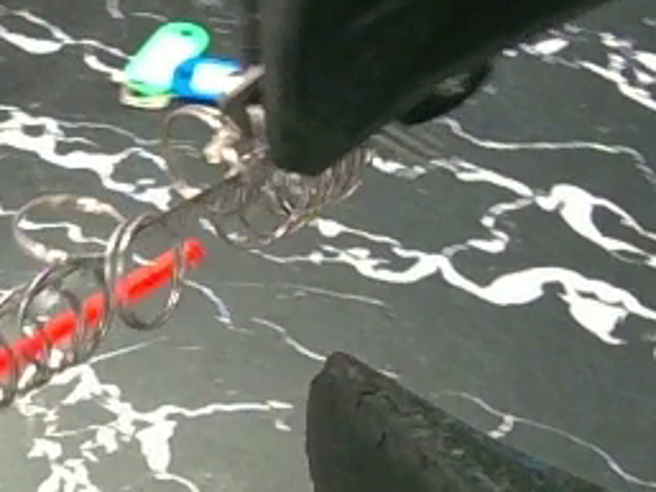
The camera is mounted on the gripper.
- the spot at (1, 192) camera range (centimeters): 43.7
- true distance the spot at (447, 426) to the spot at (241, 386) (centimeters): 27.9
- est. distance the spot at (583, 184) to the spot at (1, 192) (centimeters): 22.7
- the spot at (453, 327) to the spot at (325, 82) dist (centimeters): 25.3
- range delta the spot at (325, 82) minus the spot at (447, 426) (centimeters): 5.3
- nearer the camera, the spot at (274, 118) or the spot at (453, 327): spot at (274, 118)
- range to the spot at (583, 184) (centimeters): 46.0
